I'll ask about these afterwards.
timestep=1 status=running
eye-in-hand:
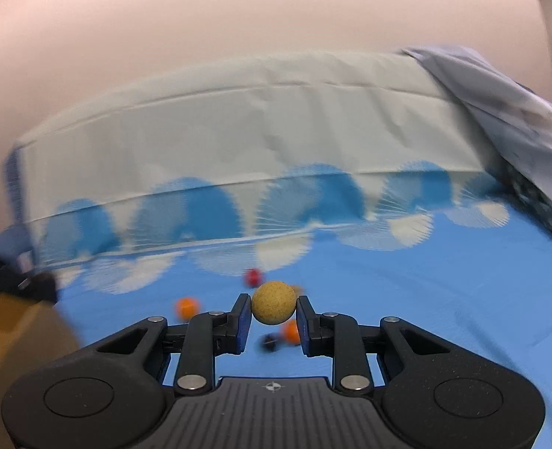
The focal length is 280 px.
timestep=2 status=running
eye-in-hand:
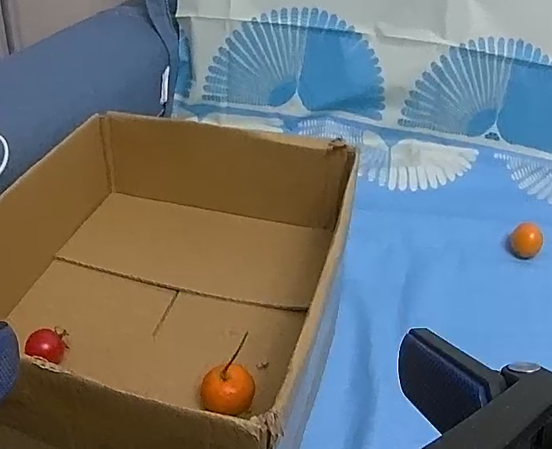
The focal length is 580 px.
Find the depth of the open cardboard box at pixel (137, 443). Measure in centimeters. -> The open cardboard box at pixel (137, 443) sits about 32.7cm away.
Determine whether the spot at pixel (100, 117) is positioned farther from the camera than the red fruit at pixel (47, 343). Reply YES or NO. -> YES
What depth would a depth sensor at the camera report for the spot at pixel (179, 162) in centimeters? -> That's 61.1cm.
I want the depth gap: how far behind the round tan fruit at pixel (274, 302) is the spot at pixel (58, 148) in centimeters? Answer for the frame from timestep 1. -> 40.3cm behind.
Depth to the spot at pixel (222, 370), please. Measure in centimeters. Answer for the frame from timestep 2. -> It's roughly 40.9cm from the lens.
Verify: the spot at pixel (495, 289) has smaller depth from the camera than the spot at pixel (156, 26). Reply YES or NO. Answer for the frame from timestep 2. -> YES
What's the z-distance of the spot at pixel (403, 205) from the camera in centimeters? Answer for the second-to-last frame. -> 65.6cm from the camera.
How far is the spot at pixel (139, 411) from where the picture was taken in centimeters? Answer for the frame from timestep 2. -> Somewhere near 30.8cm.
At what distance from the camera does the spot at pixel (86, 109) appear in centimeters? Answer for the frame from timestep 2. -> Around 64.8cm.
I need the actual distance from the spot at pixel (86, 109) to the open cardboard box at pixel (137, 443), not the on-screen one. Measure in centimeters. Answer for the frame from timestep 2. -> Roughly 43.8cm.
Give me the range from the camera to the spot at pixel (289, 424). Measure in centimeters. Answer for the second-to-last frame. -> It's 4.3cm away.
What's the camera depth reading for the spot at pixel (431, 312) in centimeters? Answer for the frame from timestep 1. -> It's roughly 34.9cm from the lens.
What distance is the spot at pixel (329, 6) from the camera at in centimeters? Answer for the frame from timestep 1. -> 62.8cm.
